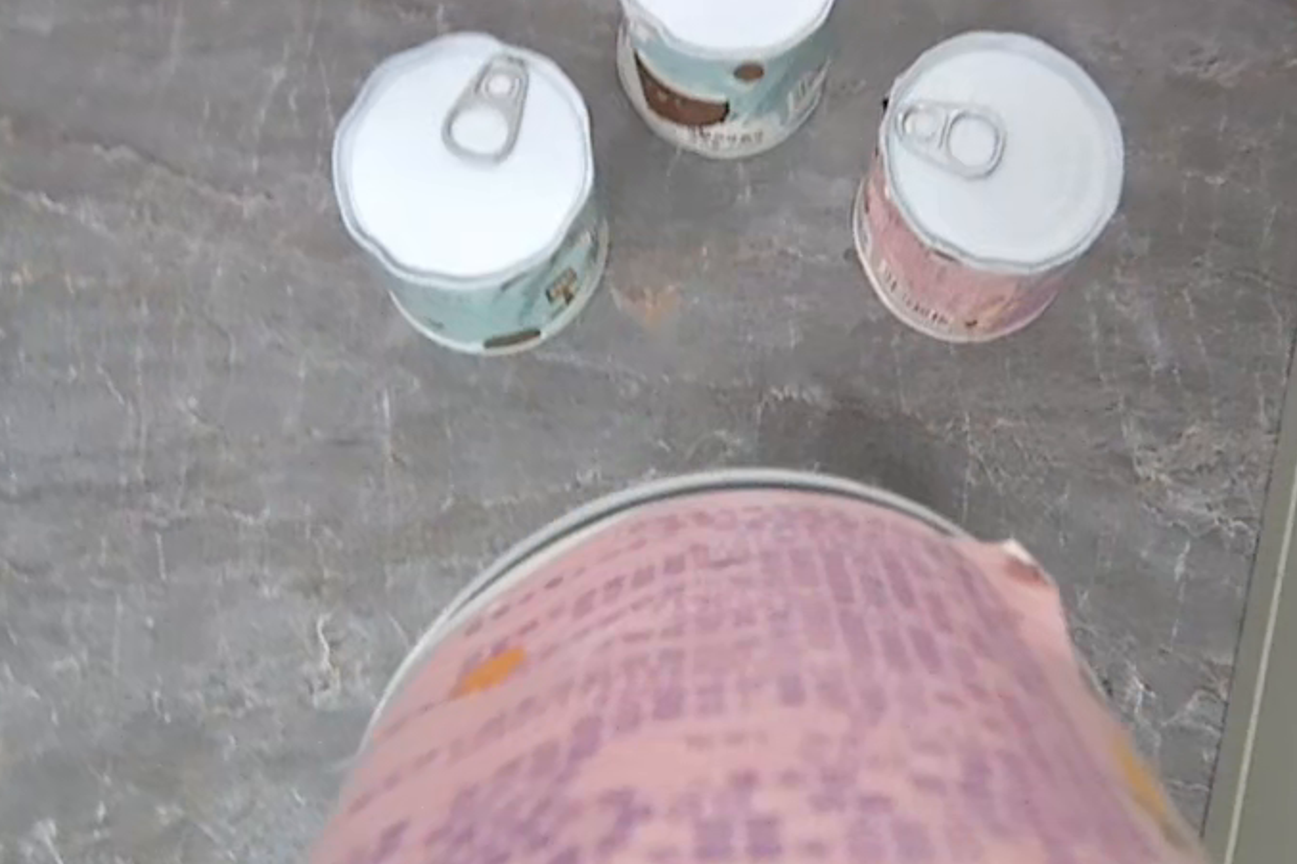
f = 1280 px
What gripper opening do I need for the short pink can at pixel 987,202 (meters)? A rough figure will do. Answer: 0.07 m
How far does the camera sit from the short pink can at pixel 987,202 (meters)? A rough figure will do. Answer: 0.38 m
